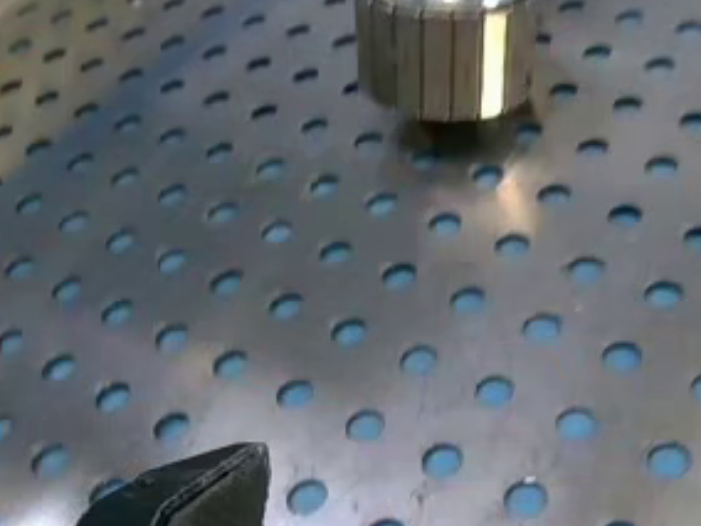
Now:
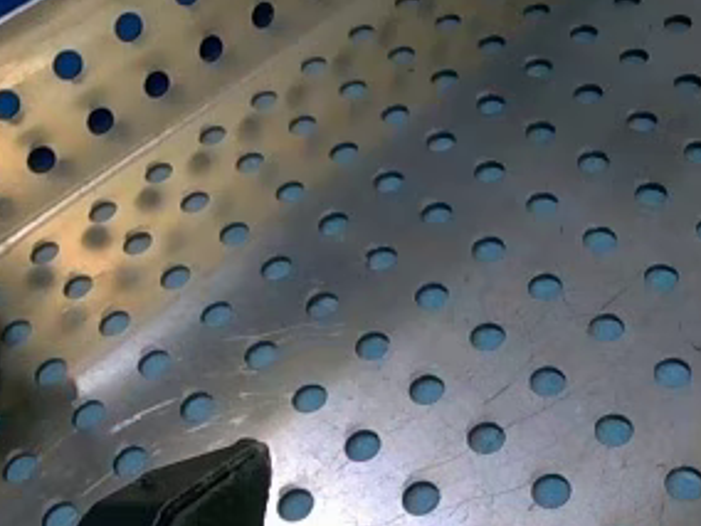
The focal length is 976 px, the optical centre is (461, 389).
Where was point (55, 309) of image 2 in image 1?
out of view
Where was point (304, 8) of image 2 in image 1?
out of view
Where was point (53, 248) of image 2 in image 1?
out of view
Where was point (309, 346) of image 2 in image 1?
out of view
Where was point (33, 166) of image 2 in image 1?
out of view
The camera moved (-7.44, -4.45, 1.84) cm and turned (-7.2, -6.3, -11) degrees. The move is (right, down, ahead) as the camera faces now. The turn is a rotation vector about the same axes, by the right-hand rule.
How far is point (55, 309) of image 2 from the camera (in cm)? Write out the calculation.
In image 1: out of view, so can't triangulate
Depth by eye: about 19.0 cm
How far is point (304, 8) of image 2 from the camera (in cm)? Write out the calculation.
In image 1: out of view, so can't triangulate
Depth by eye: about 22.4 cm
